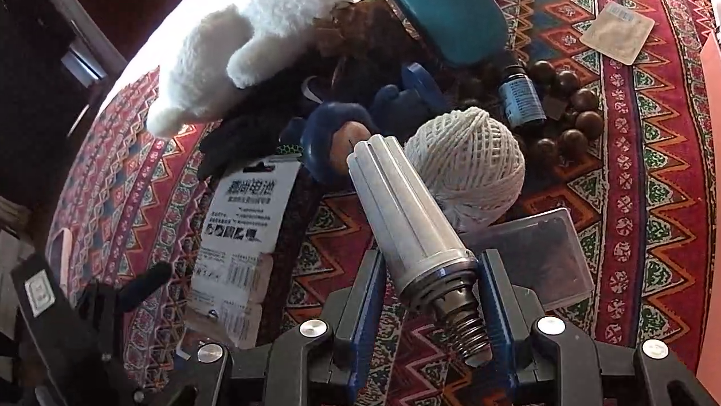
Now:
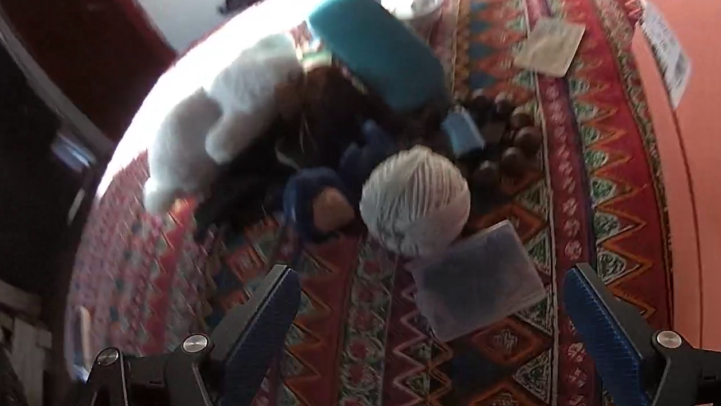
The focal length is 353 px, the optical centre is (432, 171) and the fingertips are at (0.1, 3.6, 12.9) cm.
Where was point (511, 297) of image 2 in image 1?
[554, 292]
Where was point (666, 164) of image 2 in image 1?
out of view
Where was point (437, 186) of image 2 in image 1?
[494, 156]
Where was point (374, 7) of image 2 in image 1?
out of view
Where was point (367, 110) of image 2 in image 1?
[415, 57]
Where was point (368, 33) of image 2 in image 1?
out of view
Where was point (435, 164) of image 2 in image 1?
[493, 131]
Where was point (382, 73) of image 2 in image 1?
[439, 20]
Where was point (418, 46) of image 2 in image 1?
out of view
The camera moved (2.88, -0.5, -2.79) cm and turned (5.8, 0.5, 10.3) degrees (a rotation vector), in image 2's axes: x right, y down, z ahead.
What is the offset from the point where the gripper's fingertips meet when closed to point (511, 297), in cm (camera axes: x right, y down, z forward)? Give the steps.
In image 1: (554, 292)
Lens distortion: too large to triangulate
Depth ≈ 20.0 cm
Right of the camera ≈ 4.8 cm
Down from the camera ≈ 7.6 cm
From the fingertips = (right, down, depth) - fingertips = (4.8, 7.6, 20.0) - (0.1, 3.6, 12.9) = (4.7, 4.0, 7.1) cm
If I closed now, would that point be between the fingertips? no
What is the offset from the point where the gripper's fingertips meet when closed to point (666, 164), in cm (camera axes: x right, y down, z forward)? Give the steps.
In image 1: out of view, so can't triangulate
Depth ≈ 20.3 cm
Right of the camera ≈ 16.0 cm
Down from the camera ≈ -0.5 cm
From the fingertips = (right, down, depth) - fingertips = (16.0, -0.5, 20.3) - (0.1, 3.6, 12.9) = (15.9, -4.1, 7.4) cm
If I closed now, would that point be between the fingertips? no
